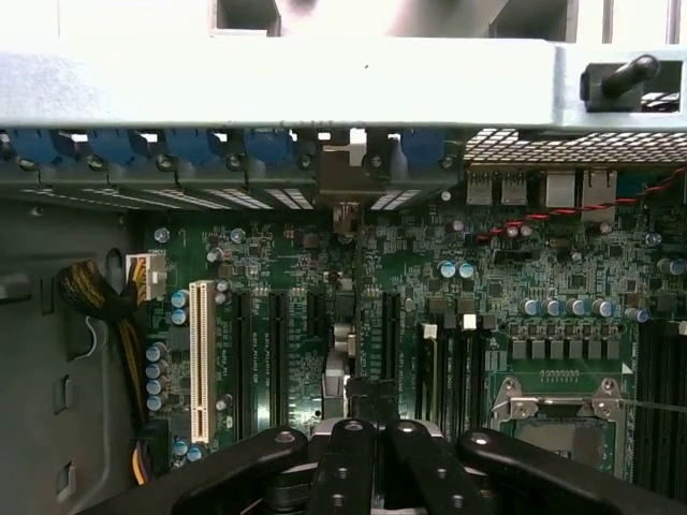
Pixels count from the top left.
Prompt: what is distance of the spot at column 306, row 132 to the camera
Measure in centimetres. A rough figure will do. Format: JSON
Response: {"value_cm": 12}

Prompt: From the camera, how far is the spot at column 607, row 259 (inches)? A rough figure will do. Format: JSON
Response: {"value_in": 9}

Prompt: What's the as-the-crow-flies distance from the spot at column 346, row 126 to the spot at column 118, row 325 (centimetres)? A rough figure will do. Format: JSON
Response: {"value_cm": 18}

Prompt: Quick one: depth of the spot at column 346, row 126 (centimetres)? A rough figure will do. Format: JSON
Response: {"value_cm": 8}

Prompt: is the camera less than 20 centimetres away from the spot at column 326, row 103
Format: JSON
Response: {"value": true}

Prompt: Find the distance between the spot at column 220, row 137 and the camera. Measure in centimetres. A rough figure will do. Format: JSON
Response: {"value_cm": 12}

